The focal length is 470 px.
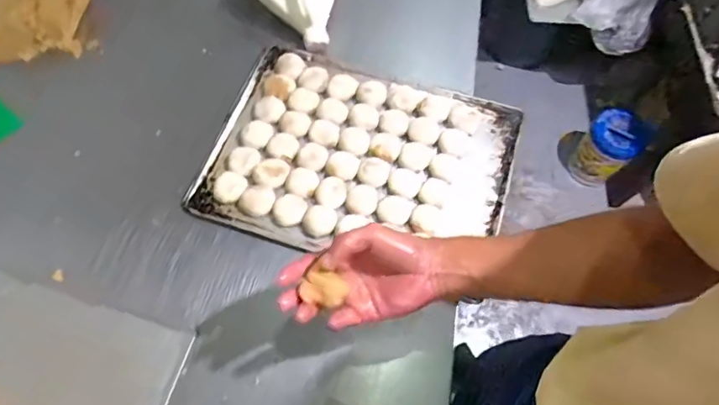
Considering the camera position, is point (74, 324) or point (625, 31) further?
point (625, 31)

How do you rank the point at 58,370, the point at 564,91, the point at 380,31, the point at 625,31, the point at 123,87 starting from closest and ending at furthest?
the point at 58,370, the point at 123,87, the point at 380,31, the point at 625,31, the point at 564,91

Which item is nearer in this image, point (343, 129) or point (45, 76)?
point (343, 129)

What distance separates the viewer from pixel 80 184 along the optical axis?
79.7 centimetres

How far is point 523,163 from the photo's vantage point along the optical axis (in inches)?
79.19

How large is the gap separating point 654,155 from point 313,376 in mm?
1440

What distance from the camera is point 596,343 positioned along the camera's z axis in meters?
0.449

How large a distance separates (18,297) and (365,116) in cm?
60.9

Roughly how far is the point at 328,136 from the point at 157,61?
0.365 meters

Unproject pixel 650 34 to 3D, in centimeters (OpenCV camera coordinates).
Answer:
(90.4, -52.1, 148.1)

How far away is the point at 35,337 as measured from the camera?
71.7cm

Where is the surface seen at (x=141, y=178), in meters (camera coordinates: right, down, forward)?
(-0.370, -0.041, 0.795)

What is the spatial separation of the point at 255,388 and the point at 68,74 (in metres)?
0.678

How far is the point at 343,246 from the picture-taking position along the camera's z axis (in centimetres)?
48.8

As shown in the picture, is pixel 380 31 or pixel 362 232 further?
pixel 380 31

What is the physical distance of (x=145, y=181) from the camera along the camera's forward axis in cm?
79.2

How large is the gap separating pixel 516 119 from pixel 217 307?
561mm

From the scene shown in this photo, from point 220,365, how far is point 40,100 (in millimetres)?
619

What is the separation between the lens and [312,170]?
0.747 m

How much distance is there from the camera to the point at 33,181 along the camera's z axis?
32.45 inches

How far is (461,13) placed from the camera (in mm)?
979

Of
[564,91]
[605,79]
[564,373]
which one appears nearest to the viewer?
[564,373]

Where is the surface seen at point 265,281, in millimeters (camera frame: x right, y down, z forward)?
(-140, 117, 700)
